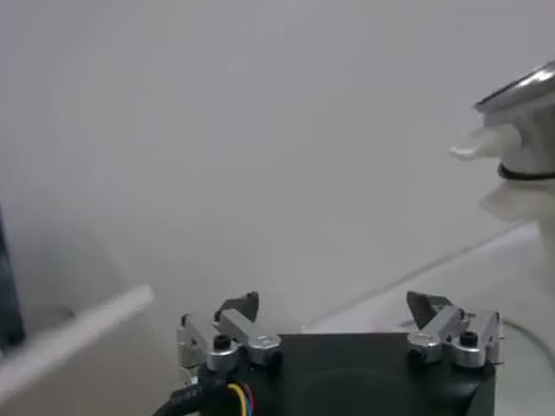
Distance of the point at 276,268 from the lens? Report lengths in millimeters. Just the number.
648

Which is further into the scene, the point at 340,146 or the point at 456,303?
point at 340,146

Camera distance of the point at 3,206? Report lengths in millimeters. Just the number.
705

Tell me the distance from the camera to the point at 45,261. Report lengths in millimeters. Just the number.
711

